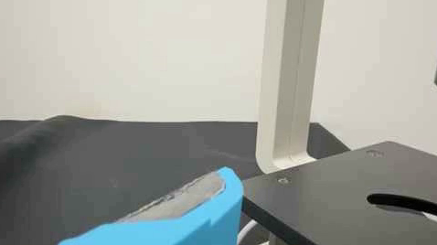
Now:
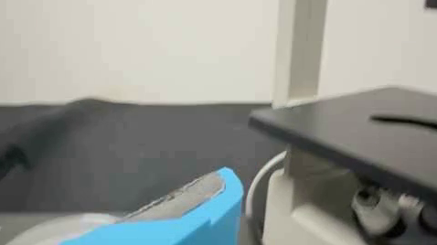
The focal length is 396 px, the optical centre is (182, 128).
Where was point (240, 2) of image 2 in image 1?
[221, 22]
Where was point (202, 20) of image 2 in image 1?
[181, 39]
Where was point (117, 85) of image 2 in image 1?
[91, 104]
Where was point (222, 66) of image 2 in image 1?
[202, 87]
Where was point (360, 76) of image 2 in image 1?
[342, 100]
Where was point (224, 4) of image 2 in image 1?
[204, 23]
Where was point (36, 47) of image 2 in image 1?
[4, 63]
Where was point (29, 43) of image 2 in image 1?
out of view
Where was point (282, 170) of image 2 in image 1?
out of view
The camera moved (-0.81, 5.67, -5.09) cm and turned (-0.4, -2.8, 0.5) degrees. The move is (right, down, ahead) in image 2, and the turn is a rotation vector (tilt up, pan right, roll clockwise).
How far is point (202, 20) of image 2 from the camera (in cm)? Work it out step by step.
In image 1: (181, 39)
Lens distortion: small
With the camera's turn undone = (181, 39) rotated by (0.4, 2.8, -0.5) degrees = (200, 36)
Parallax in y = 36 − 20 = 16 px
Pixels from centre = 36 − 128 = -92 px
Depth = (focal length × move down − pixels from centre × move ahead) ÷ parallax = (396 × 5.67 − (-92) × (-5.09)) ÷ 16 = (2245.32 − 468.28) ÷ 16 = 1777.04 ÷ 16 = 111.1 cm
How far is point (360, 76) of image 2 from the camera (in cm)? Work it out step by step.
In image 1: (342, 100)
Lens distortion: small
With the camera's turn undone = (342, 100) rotated by (0.4, 2.8, -0.5) degrees = (365, 95)
Parallax in y = 95 − 76 = 19 px
Pixels from centre = 95 − 128 = -33 px
Depth = (focal length × move down − pixels from centre × move ahead) ÷ parallax = (396 × 5.67 − (-33) × (-5.09)) ÷ 19 = (2245.32 − 167.97) ÷ 19 = 2077.35 ÷ 19 = 109.3 cm
